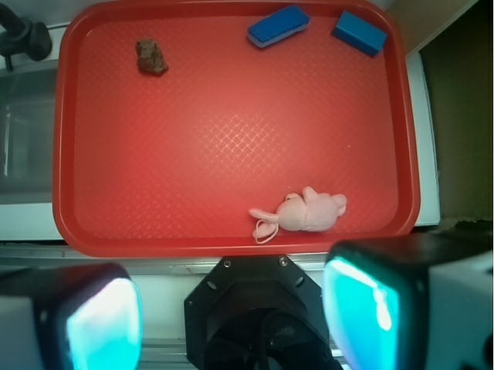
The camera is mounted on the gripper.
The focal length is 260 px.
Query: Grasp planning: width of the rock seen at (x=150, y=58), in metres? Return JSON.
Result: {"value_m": 0.029}
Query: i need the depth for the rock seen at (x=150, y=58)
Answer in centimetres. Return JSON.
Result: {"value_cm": 26.1}
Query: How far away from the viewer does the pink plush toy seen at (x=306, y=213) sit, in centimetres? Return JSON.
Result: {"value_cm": 26.0}
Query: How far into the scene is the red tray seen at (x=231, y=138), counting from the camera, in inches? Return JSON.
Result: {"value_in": 11.2}
